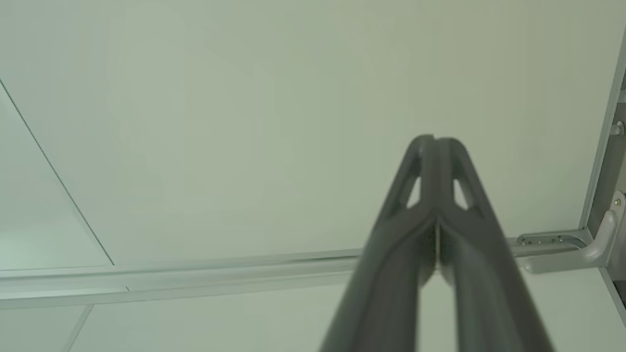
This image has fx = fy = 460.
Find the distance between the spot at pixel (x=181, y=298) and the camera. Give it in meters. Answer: 1.126 m.
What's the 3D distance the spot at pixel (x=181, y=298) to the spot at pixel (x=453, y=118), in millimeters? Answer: 714 mm.
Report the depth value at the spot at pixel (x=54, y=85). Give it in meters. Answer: 0.945 m.
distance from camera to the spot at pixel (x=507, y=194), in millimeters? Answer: 994 mm.
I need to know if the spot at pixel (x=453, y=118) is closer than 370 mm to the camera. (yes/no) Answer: No.
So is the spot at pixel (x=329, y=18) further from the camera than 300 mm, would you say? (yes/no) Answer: Yes.
